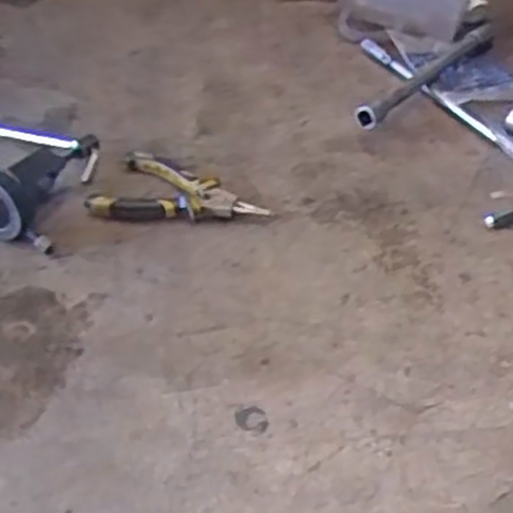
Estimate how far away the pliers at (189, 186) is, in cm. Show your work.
Edge pixels: (86, 209), (270, 210)
Physical size across the line of sight ≈ 15.8 cm
Apparent size = sqrt((270 - 86)^2 + (210 - 209)^2) = 184 px
Focal length ≈ 830 px
Distance = focal length * physical size / apparent size = 830 * 15.8 / 184 = 71.3 cm
